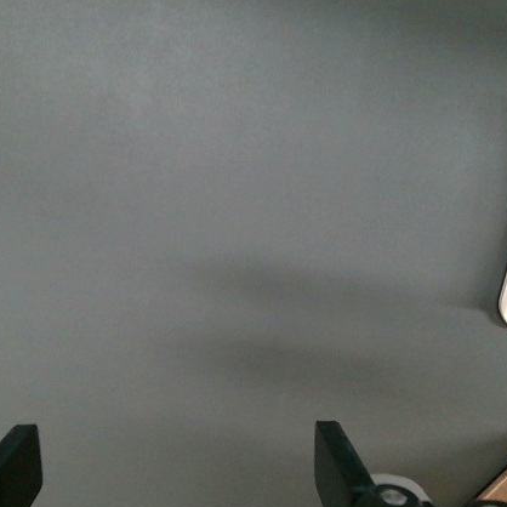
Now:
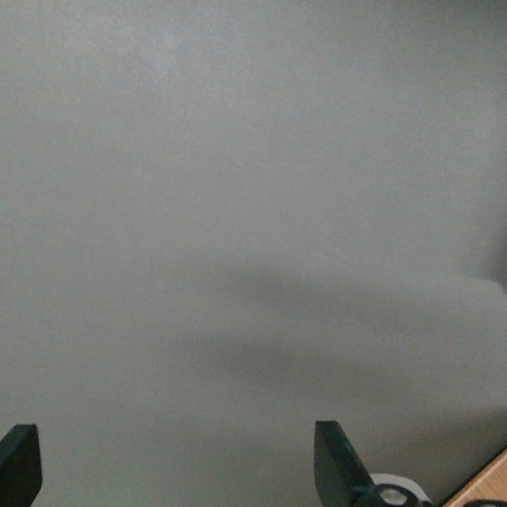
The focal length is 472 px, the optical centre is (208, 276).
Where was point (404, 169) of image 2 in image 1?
[385, 201]
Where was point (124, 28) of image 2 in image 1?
[96, 67]
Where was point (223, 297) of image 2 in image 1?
[207, 334]
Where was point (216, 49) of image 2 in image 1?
[191, 86]
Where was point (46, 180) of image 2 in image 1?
[22, 221]
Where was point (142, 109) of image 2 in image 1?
[118, 148]
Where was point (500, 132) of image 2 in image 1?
[479, 163]
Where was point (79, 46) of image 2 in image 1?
[51, 86]
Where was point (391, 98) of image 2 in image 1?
[369, 131]
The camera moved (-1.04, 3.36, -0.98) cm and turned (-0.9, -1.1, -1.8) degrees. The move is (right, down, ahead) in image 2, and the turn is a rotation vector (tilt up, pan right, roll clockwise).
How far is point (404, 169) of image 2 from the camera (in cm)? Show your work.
Match in image 1: (385, 201)
Lens distortion: small
Without the rotation = (385, 201) rotated by (0.9, 1.1, 1.8) degrees = (398, 199)
Shift in y = 199 − 169 = 30 px
Pixels from centre = 199 − 276 = -77 px
Depth = (focal length × move down − pixels from centre × move ahead) ÷ shift = (472 × 3.36 − (-77) × (-0.98)) ÷ 30 = (1585.92 − 75.46) ÷ 30 = 1510.46 ÷ 30 = 50.3 cm
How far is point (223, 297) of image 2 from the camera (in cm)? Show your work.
Match in image 1: (207, 334)
Lens distortion: small
Without the rotation = (207, 334) rotated by (0.9, 1.1, 1.8) degrees = (214, 327)
Shift in y = 327 − 297 = 30 px
Pixels from centre = 327 − 276 = 51 px
Depth = (focal length × move down − pixels from centre × move ahead) ÷ shift = (472 × 3.36 − 51 × (-0.98)) ÷ 30 = (1585.92 − (-49.98)) ÷ 30 = 1635.9 ÷ 30 = 54.5 cm
